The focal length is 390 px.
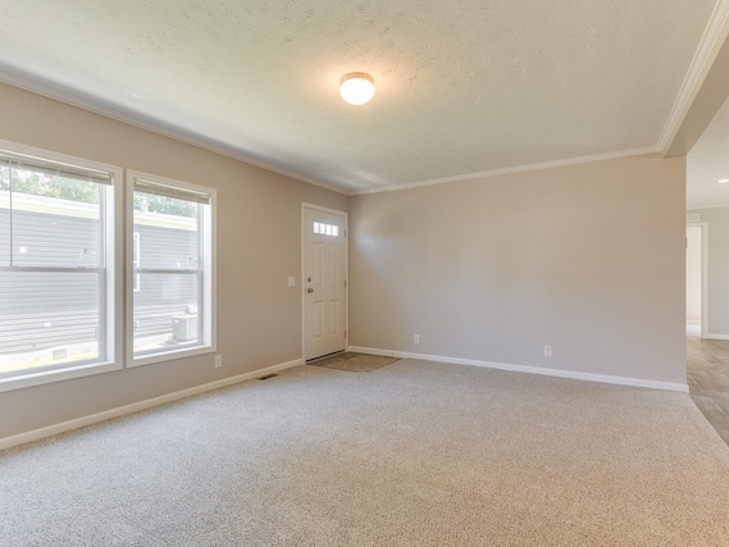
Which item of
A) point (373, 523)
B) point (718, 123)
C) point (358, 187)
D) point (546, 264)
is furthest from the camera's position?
point (358, 187)

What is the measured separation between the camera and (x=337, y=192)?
5.75 m

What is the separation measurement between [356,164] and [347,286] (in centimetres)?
201

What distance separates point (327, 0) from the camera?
186cm

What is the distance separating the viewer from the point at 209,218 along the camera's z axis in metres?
3.89

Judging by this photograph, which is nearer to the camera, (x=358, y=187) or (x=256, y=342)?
(x=256, y=342)

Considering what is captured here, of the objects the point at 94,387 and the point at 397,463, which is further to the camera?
the point at 94,387

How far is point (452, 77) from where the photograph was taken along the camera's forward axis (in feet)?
8.55

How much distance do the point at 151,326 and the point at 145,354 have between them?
0.82ft

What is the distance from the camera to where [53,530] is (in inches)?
68.0

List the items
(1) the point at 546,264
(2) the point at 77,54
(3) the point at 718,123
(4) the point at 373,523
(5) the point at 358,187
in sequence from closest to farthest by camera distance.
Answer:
(4) the point at 373,523 → (2) the point at 77,54 → (3) the point at 718,123 → (1) the point at 546,264 → (5) the point at 358,187

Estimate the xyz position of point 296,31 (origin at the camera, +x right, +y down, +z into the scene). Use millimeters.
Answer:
(-366, -1294, 2084)

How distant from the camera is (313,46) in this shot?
222 cm

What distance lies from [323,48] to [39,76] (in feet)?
6.33

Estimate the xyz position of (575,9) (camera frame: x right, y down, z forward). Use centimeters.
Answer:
(103, -129, 196)

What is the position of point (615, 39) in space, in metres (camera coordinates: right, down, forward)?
(1.37, -1.28, 2.21)

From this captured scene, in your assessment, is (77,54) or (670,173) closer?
(77,54)

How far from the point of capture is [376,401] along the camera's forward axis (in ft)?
11.8

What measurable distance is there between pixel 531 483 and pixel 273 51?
286 cm

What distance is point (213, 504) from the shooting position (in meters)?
1.96

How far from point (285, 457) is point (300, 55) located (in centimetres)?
247

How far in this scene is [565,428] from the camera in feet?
9.89

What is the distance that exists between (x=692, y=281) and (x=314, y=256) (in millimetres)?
9888
